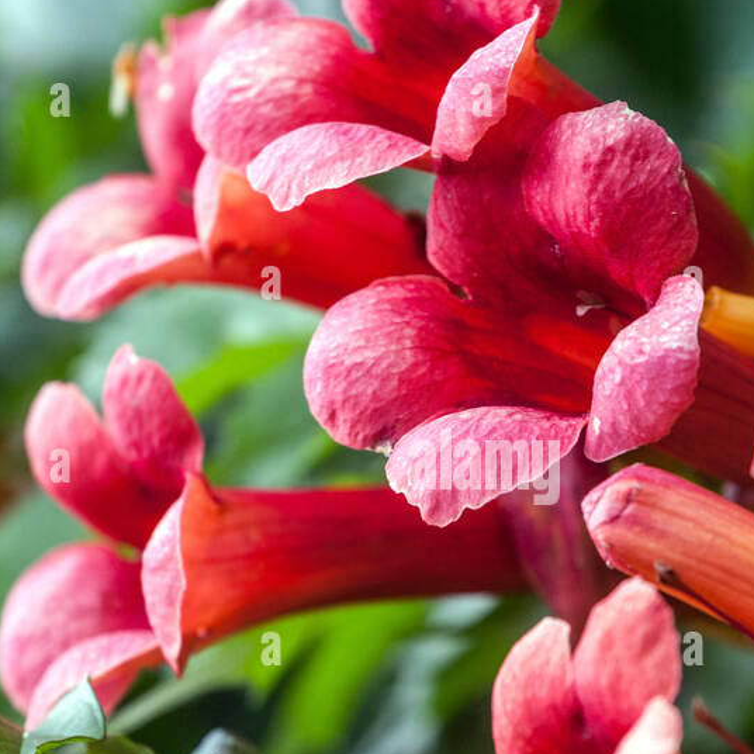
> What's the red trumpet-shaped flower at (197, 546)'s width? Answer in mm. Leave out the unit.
42
